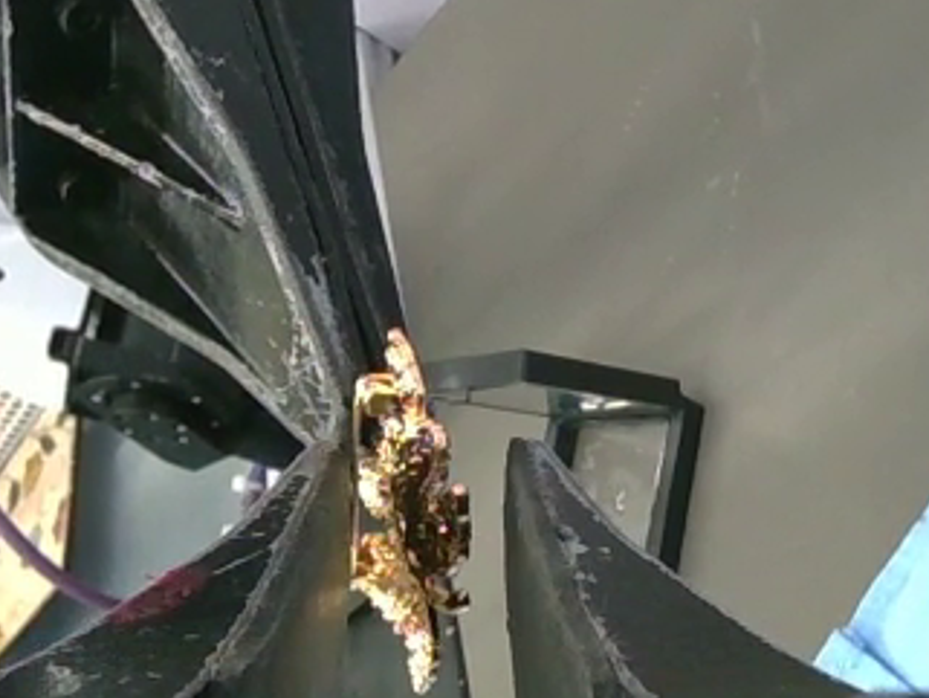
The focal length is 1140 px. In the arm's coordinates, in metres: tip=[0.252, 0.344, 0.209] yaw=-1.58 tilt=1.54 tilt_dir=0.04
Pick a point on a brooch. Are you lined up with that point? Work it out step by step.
Brooch: pixel (409, 525)
Where the gripper would land if it went straight down: (428, 461)
Gap right in the picture ≈ 0.005 m
Gap up in the picture ≈ -0.014 m
Picture right, in the arm's axes = (cos(yaw), sin(yaw)) = (cos(-1.58), sin(-1.58)) = (-0.009, -1.000)
Picture up, in the arm's axes = (-sin(yaw), cos(yaw)) = (1.000, -0.009)
Move = gap right · picture right + gap up · picture up = 0.005 · (-0.009, -1.000) + (-0.014) · (1.000, -0.009) = (-0.014, -0.005) m
Target = tip + move = (0.252, 0.344) + (-0.014, -0.005) = (0.238, 0.339) m
Length of the move = √((-0.014)² + (-0.005)²) = 0.015 m
Lined up (within 0.02 m)? 0.015 < 0.02, so yes
